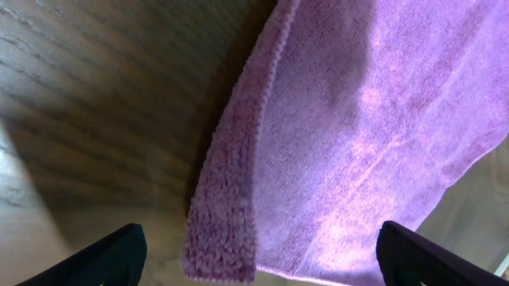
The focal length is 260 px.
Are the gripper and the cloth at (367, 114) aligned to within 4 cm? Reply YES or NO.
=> NO
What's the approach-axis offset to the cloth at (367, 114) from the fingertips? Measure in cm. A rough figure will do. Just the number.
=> 8
